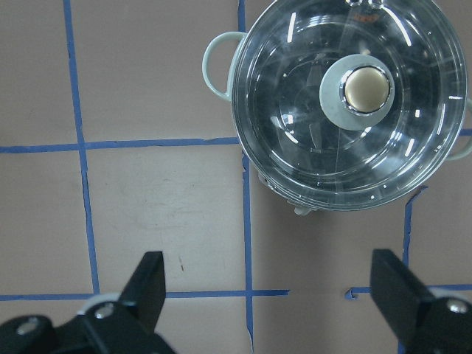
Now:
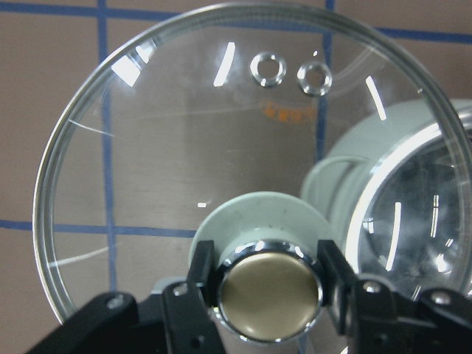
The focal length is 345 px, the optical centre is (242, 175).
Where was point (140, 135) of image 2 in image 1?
[98, 65]
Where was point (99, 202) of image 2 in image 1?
[71, 125]
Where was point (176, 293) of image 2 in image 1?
on the gripper
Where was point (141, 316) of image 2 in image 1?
on the gripper
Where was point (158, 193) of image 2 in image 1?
[117, 113]
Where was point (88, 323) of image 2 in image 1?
on the gripper
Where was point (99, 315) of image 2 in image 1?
on the gripper
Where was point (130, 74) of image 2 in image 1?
out of view
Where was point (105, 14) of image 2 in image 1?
out of view
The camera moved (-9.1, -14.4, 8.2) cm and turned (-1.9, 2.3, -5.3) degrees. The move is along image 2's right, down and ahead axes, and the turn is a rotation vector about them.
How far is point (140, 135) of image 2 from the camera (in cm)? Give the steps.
In image 1: (98, 65)
Lens distortion: small
Corrected for the turn = (98, 65) rotated by (1.9, -2.3, 5.3) degrees = (91, 36)
Disparity in y = 36 − 135 = -99 px
Pixels from centre = 36 − 175 = -139 px
Depth = (focal length × move down − pixels from centre × move ahead) ÷ disparity = (345 × (-14.4) − (-139) × 8.2) ÷ (-99) = (-4968 − (-1139.8)) ÷ (-99) = -3828.2 ÷ (-99) = 38.7 cm
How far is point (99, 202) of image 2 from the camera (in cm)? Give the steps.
In image 1: (71, 125)
Lens distortion: small
Corrected for the turn = (71, 125) rotated by (1.9, -2.3, 5.3) degrees = (58, 95)
Disparity in y = 95 − 202 = -107 px
Pixels from centre = 95 − 175 = -80 px
Depth = (focal length × move down − pixels from centre × move ahead) ÷ disparity = (345 × (-14.4) − (-80) × 8.2) ÷ (-107) = (-4968 − (-656)) ÷ (-107) = -4312 ÷ (-107) = 40.3 cm
